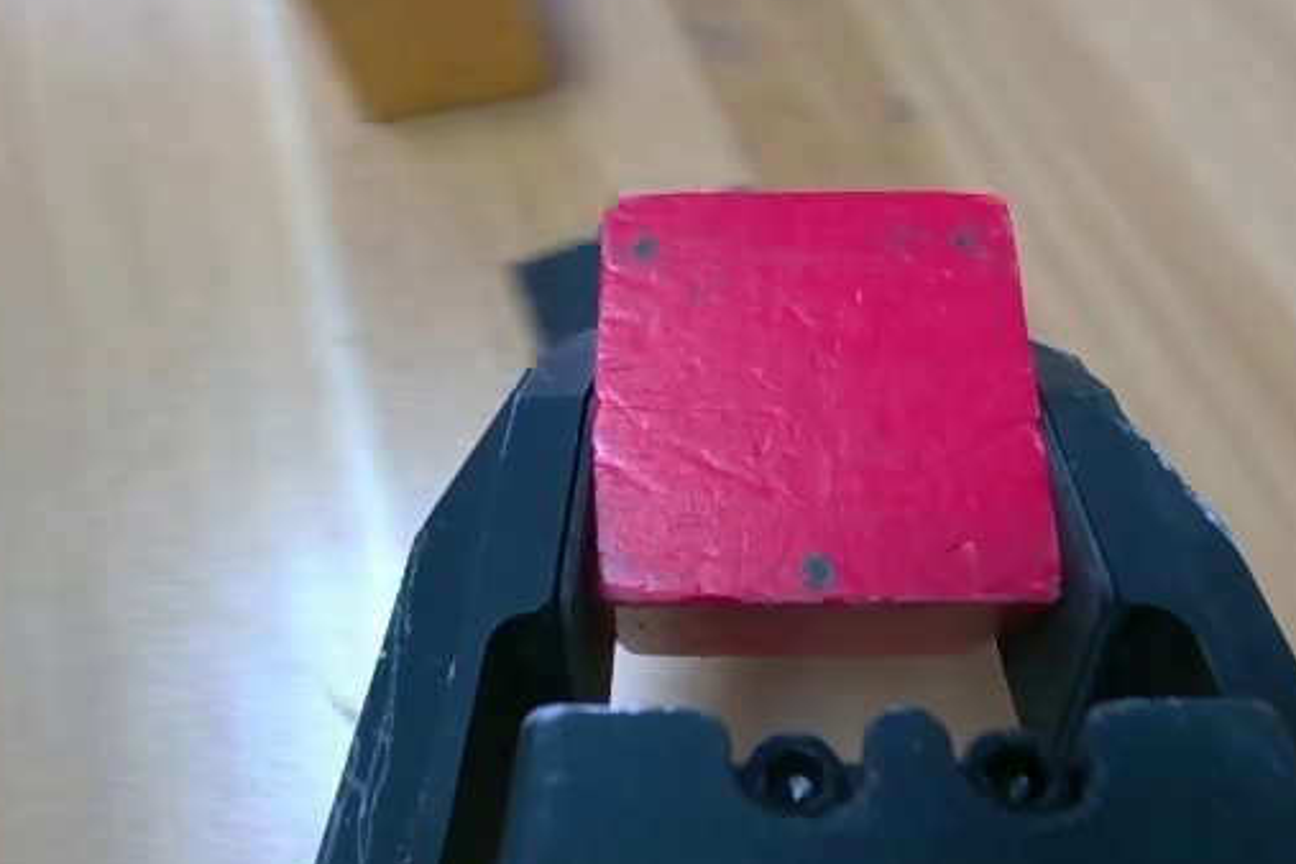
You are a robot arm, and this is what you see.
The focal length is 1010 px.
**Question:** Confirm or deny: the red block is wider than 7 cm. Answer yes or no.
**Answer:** no

